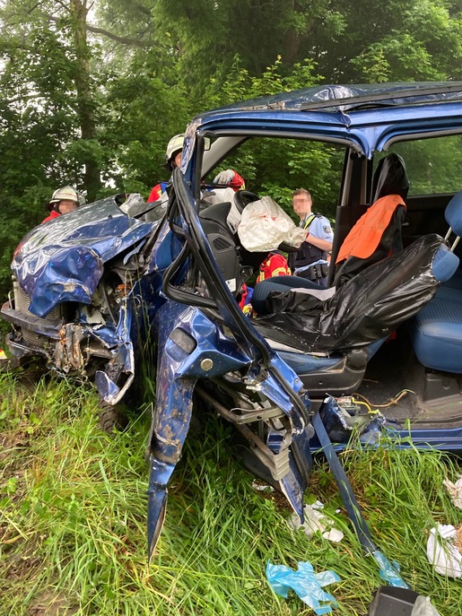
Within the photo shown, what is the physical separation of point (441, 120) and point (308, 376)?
1376 millimetres

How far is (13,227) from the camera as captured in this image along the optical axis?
809 centimetres

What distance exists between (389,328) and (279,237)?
74 centimetres

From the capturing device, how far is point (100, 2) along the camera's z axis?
52.9ft

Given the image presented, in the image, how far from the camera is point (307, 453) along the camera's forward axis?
2493 millimetres

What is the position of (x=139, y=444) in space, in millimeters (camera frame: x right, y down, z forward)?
(-447, 670, 2747)

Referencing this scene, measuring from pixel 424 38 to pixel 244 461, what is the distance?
11.8 metres

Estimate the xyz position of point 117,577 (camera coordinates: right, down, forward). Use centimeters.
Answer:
(-43, 103, 212)

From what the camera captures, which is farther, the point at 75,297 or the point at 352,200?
the point at 352,200

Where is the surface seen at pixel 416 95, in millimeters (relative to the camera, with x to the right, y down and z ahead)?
(903, -1032, 2648)

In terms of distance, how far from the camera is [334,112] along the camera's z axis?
7.95 ft

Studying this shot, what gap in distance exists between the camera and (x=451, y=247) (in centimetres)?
300

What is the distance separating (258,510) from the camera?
245 cm

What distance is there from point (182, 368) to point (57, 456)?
3.68 ft

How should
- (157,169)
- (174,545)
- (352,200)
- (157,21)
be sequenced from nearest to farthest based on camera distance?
(174,545) < (352,200) < (157,169) < (157,21)

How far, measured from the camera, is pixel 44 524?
2.38 meters

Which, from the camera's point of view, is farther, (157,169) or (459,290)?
(157,169)

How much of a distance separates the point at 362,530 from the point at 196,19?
36.3ft

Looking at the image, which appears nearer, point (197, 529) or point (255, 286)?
point (197, 529)

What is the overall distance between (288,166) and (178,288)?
6915 millimetres

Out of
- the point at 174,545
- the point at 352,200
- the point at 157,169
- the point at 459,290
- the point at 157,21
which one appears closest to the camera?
the point at 174,545

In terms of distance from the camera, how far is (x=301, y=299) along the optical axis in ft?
11.6

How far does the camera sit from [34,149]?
865cm
